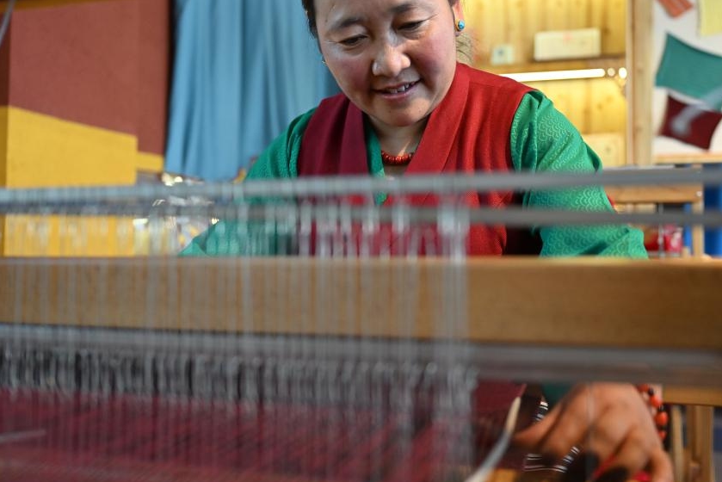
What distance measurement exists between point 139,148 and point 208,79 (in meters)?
0.46

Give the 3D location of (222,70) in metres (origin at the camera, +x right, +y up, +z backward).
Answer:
(-0.62, 0.76, -3.39)

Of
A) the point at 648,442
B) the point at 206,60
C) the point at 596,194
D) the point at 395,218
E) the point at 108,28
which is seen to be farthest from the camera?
the point at 206,60

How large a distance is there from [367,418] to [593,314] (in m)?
0.21

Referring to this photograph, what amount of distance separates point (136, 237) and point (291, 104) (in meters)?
2.57

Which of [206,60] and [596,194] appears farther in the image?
[206,60]

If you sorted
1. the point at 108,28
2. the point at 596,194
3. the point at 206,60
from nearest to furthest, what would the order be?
1. the point at 596,194
2. the point at 108,28
3. the point at 206,60

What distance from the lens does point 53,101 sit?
2.56 meters

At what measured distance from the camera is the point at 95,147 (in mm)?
2749

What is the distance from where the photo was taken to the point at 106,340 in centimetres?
58

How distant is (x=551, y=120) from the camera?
1.00 metres

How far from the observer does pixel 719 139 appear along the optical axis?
122 inches

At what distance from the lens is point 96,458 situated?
2.07 feet

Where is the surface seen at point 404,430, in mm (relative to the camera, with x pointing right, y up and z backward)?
(34, -148, -601)

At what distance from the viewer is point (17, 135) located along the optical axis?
94.0 inches

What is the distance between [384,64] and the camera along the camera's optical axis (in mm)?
956

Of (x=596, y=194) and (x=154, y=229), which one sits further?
(x=596, y=194)

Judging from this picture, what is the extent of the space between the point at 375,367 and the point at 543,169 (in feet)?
1.68

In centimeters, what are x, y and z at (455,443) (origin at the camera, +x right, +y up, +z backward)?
(7, -15, -57)

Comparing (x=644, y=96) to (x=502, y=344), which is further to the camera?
(x=644, y=96)

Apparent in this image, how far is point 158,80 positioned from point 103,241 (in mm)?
2736

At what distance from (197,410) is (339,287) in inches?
8.7

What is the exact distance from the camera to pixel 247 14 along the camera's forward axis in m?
3.42
